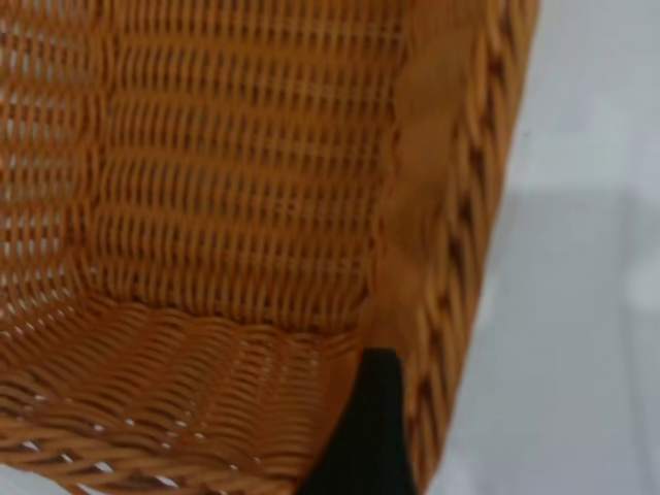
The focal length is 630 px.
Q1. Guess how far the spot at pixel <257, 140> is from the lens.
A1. The camera is 25.2 cm from the spot at pixel <257, 140>.

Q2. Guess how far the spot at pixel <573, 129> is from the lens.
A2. The camera is 23.8 cm from the spot at pixel <573, 129>.

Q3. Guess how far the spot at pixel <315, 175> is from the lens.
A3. The camera is 25.1 cm from the spot at pixel <315, 175>.

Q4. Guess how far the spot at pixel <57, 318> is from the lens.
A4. The camera is 25.5 cm from the spot at pixel <57, 318>.

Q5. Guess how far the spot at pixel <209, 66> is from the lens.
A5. The camera is 25.4 cm from the spot at pixel <209, 66>.

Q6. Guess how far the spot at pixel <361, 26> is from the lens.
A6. The camera is 24.3 cm from the spot at pixel <361, 26>.

